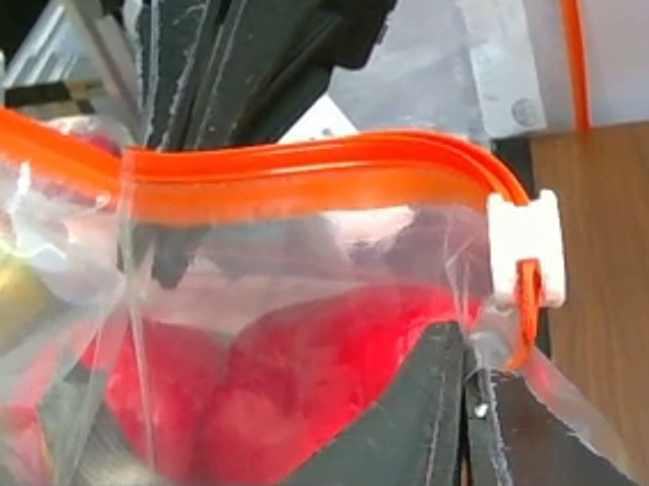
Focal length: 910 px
From the viewpoint of this photo, the spot at (464, 306) is 5.8 inches away.
The spot at (136, 292) lies at a distance from the spot at (416, 14) of about 22.9 inches.
The distance between the camera and the spot at (441, 104) comes out to 30.8 inches.
The direct distance between the spot at (58, 28) and the spot at (588, 49) works out to 29.0 inches.
